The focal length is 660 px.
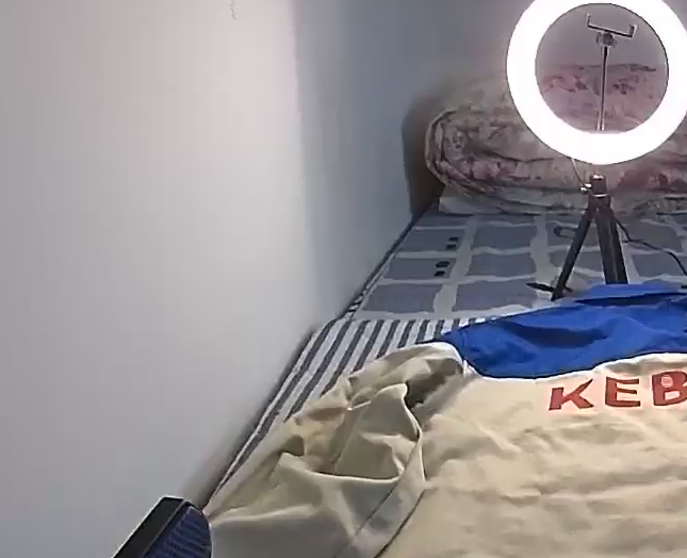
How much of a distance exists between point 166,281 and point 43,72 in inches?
9.77

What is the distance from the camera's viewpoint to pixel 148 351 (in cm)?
59.5

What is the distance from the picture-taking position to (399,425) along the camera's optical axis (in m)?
0.666

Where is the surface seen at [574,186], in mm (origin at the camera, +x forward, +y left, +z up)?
(1447, -531, 221)

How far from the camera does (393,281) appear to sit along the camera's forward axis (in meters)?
1.159

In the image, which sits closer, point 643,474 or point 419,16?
point 643,474

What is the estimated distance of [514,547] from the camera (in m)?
0.496

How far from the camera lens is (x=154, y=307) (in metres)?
0.609

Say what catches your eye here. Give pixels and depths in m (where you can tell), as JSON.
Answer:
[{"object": "folded quilt", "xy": [474, 162], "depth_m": 1.531}, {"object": "lit ring light", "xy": [602, 71]}]

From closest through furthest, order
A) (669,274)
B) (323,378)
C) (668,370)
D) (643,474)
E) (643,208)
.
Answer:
(643,474) < (668,370) < (323,378) < (669,274) < (643,208)

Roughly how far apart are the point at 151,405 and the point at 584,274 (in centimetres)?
79.8

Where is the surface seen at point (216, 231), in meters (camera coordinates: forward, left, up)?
(0.728, 0.144, 0.054)

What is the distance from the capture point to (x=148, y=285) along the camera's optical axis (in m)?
0.600

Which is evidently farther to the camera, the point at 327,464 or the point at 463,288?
the point at 463,288

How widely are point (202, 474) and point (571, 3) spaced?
788 millimetres

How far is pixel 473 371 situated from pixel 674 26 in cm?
58.3

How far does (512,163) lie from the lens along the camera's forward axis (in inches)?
58.46

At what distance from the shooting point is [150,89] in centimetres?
59.9
